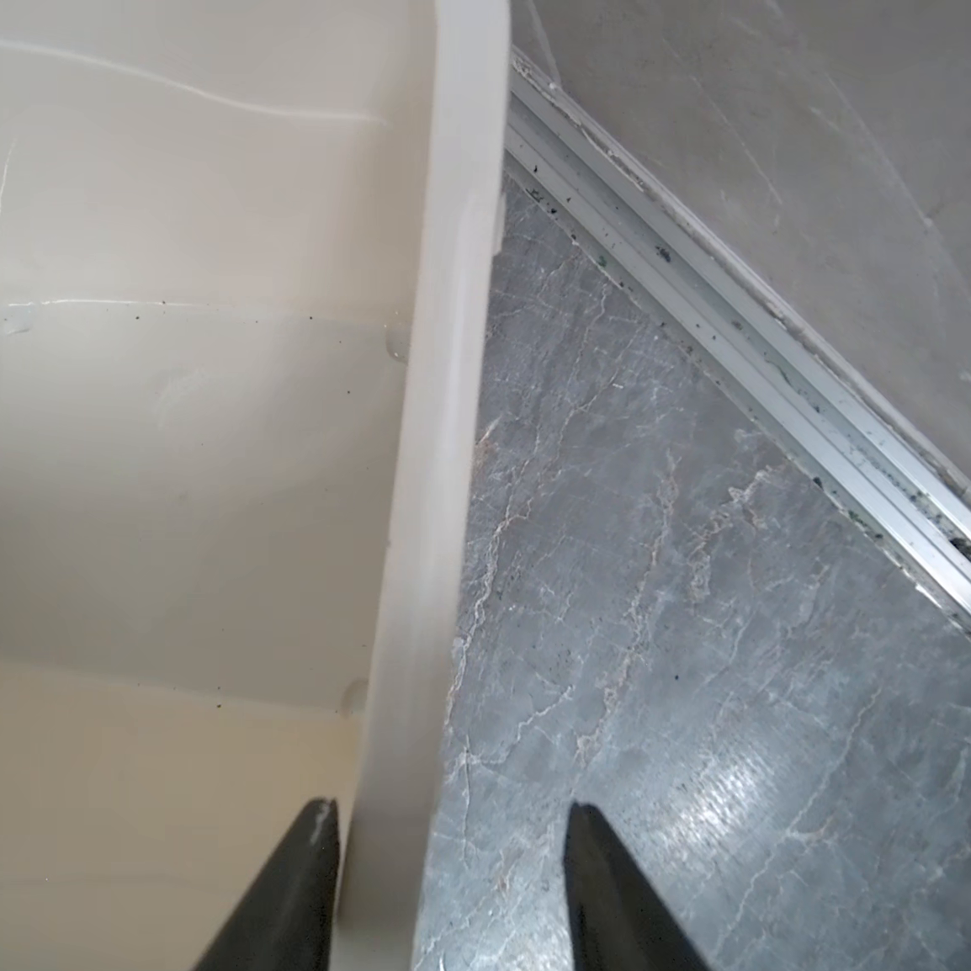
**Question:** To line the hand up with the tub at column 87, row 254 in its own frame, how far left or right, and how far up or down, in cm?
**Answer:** To center the tub at column 87, row 254 on the tool axis, the gripper moves 16.6cm to the left and 6.9cm up.

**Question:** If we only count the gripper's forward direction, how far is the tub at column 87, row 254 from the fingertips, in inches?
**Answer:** Measured along the approach axis, the fingertips are short of the tub at column 87, row 254 by 8.1in.

